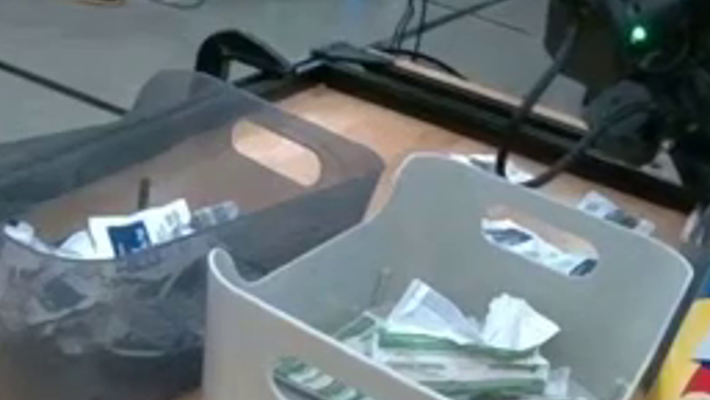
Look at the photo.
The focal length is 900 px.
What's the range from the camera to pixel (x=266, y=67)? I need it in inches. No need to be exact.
29 inches
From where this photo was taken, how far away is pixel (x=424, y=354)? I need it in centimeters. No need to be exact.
36 centimeters
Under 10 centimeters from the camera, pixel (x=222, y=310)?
no
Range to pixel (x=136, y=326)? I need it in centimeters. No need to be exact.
30 centimeters
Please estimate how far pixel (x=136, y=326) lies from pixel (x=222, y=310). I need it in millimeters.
35 millimeters
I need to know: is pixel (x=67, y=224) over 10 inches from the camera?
yes
